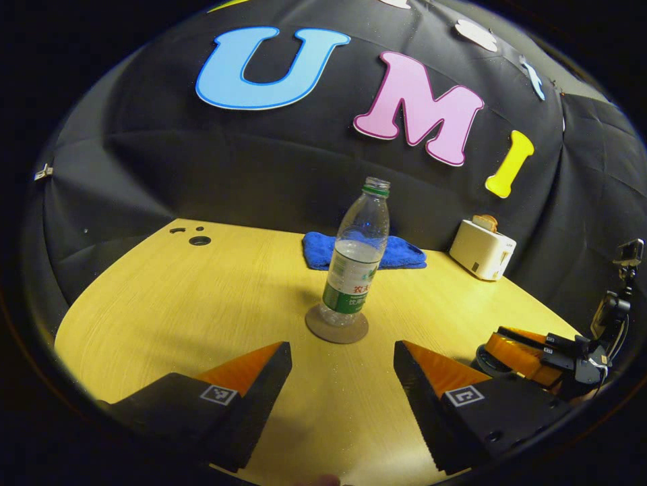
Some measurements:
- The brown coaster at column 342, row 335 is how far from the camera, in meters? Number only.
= 0.291
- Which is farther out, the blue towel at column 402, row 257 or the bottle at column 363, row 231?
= blue towel
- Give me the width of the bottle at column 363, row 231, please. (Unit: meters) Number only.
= 0.058
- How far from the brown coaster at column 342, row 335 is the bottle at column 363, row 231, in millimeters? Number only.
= 175
